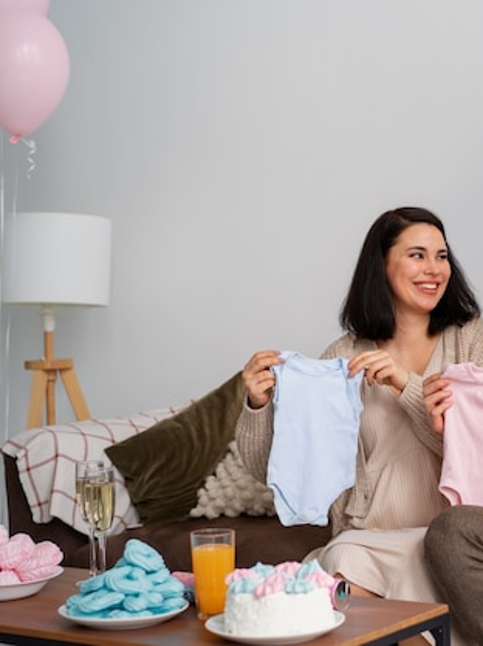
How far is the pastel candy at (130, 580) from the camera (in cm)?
184.9
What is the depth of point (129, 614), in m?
1.818
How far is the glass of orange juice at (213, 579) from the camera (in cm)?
188.7
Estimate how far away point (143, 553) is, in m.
1.893
